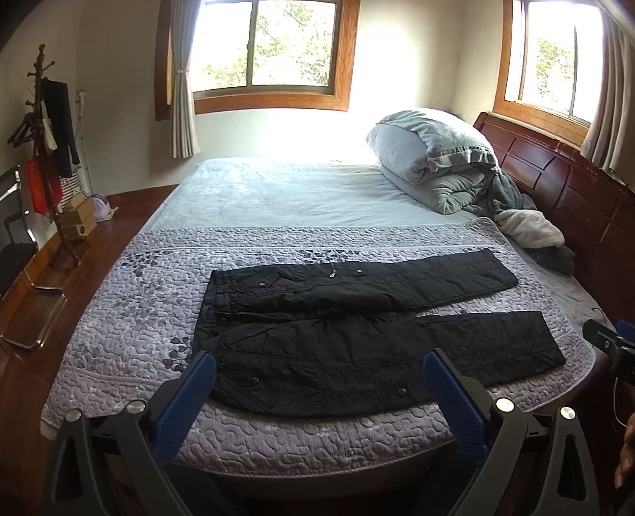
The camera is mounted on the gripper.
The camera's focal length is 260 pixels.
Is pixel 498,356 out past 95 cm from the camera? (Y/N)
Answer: N
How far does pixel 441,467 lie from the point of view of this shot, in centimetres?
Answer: 34.4 cm
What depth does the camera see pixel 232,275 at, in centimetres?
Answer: 64.2 cm
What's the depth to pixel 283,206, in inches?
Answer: 42.8 in
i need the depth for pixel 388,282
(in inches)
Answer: 25.8 in
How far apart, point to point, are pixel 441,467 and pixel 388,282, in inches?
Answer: 18.6 in
